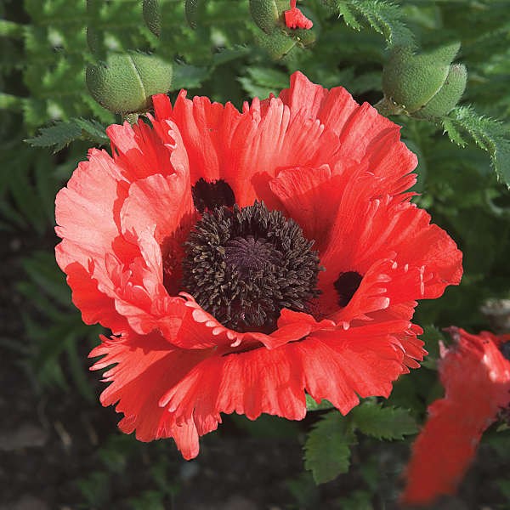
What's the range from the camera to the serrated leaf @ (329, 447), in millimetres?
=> 325 millimetres
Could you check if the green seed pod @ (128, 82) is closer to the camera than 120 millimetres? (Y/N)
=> N
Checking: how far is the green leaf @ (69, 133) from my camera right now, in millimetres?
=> 289 millimetres
